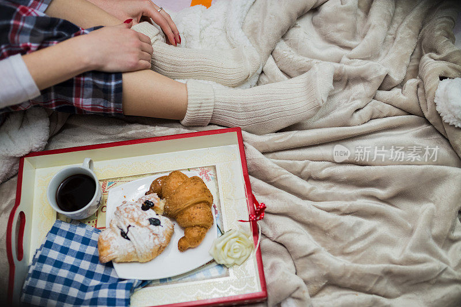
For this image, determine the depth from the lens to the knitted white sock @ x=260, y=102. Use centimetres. 87.8 centimetres.
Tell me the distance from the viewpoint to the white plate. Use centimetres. 76.3 centimetres.
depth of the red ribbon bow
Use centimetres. 78.0 centimetres.
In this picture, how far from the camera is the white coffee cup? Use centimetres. 78.0 centimetres.
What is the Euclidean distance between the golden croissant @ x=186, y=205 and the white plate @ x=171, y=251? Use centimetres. 9.2 centimetres.
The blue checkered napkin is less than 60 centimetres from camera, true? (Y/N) N.
